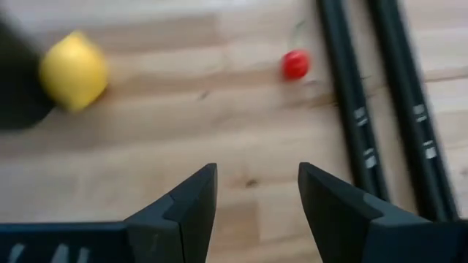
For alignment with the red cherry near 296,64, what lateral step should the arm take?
0.041 meters right
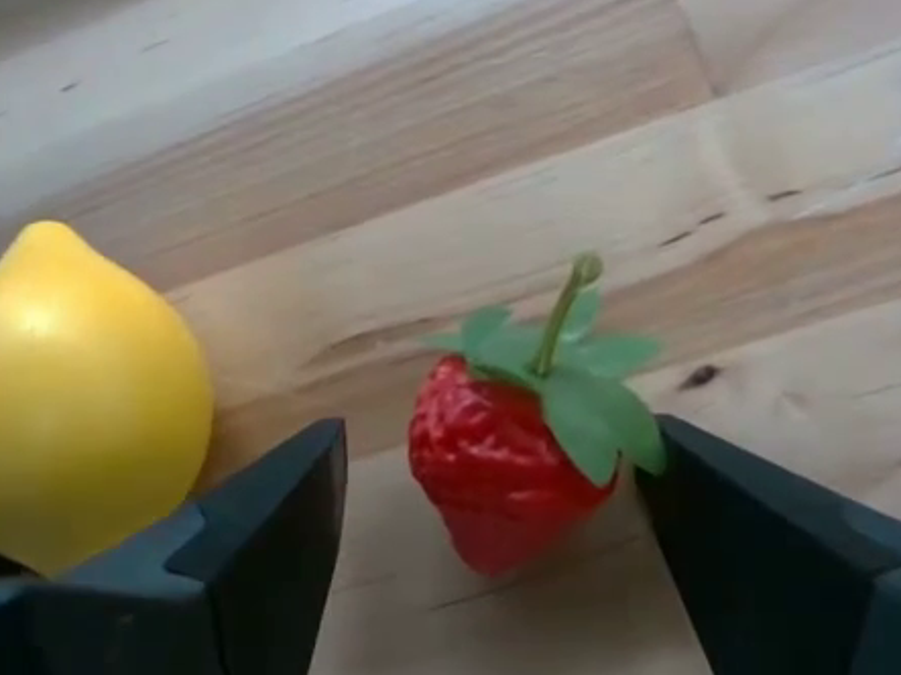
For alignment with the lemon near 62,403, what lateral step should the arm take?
0.065 meters left
